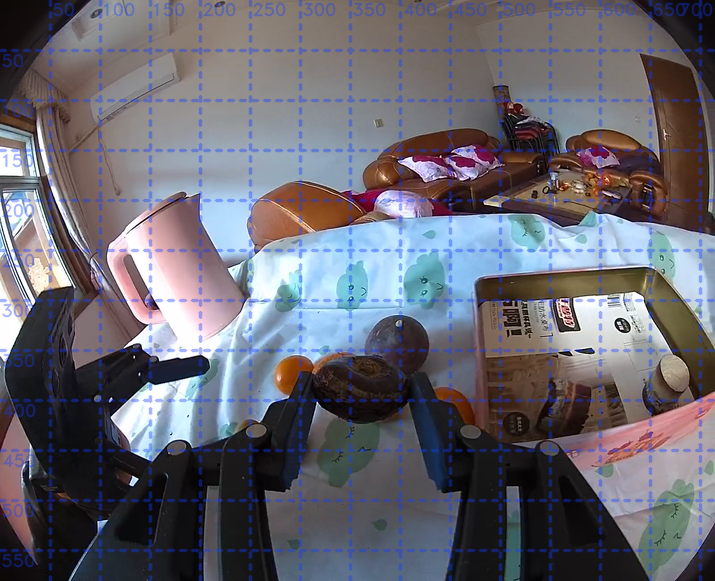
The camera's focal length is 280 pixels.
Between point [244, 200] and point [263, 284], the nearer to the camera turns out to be point [263, 284].
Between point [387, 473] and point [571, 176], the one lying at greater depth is point [571, 176].
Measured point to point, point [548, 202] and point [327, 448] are 1.65 meters apart.
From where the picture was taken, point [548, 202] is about 1.21 meters away.
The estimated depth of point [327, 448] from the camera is 0.18 meters.
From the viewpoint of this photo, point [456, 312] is 0.26 meters away.
